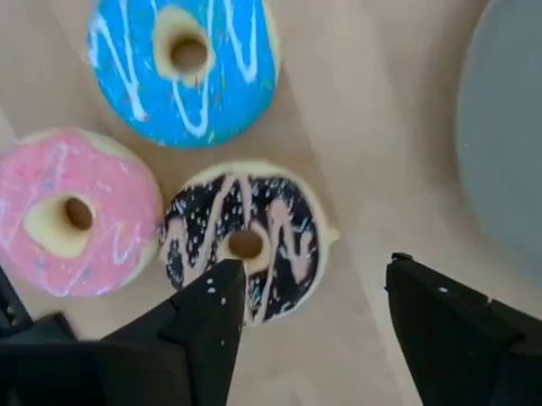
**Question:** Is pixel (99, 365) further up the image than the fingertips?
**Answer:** no

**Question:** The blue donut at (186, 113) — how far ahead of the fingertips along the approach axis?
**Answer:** roughly 6.6 cm

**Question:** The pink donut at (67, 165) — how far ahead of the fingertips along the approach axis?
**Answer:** roughly 6.3 cm

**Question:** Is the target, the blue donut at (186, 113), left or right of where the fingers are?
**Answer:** left

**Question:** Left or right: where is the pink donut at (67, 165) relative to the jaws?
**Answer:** left

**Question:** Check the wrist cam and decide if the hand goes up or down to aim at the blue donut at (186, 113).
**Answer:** up

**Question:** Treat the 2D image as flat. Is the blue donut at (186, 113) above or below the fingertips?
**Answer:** above

